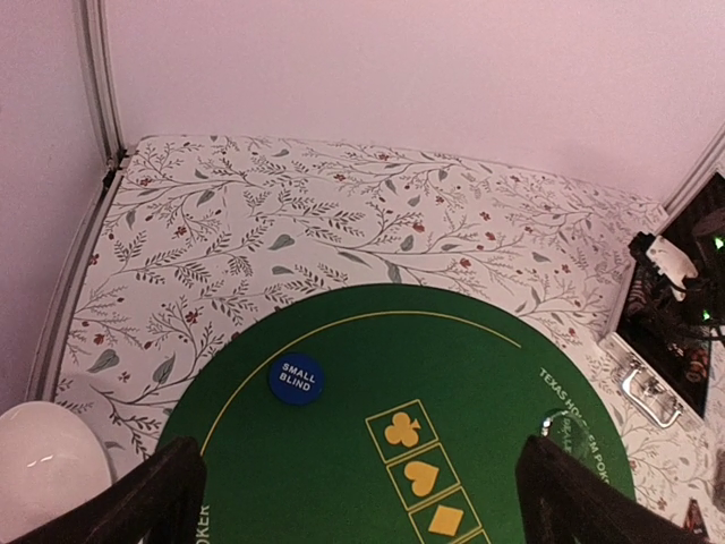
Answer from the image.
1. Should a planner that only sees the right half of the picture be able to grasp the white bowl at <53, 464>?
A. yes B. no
B. no
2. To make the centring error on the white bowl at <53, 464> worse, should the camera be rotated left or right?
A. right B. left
A. right
